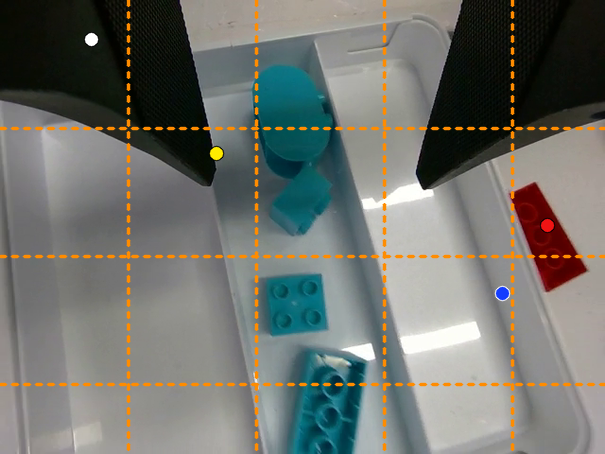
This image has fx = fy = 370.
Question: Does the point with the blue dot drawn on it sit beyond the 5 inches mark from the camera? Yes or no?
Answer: Yes

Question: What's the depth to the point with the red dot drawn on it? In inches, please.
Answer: 9.2 inches

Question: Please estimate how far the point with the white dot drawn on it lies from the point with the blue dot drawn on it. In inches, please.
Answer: 9.5 inches

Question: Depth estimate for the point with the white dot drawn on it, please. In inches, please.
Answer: 2.5 inches

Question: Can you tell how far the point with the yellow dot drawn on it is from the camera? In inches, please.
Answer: 9.4 inches

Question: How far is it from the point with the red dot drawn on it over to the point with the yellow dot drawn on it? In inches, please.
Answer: 8.5 inches

